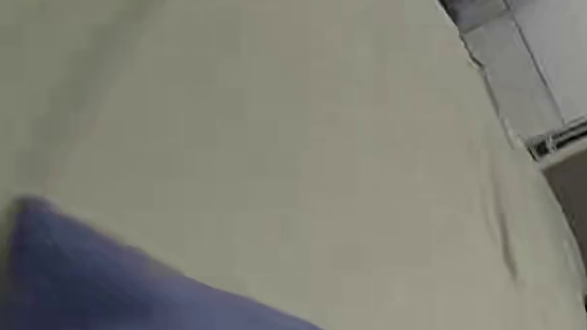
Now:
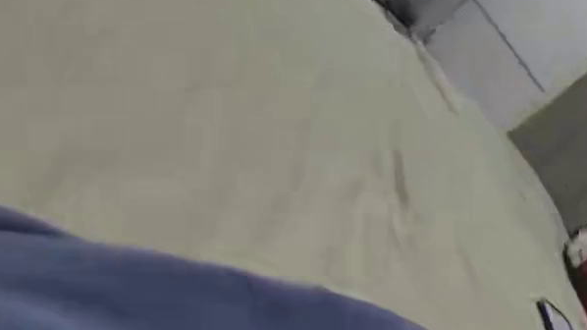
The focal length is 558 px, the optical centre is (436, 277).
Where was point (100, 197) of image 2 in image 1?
[364, 302]
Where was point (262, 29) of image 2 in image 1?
[406, 63]
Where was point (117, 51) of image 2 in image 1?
[335, 98]
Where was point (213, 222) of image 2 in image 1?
[430, 319]
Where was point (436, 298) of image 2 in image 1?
out of view
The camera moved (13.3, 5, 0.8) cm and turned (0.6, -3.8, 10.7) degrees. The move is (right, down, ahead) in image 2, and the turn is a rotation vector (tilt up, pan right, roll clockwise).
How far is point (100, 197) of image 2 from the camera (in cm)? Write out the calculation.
Same point in image 1: (364, 302)
Lens distortion: too large to triangulate
Depth by eye ≈ 21.1 cm
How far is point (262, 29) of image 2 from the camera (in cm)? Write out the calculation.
Same point in image 1: (406, 63)
Lens distortion: too large to triangulate
Depth by eye ≈ 47.5 cm
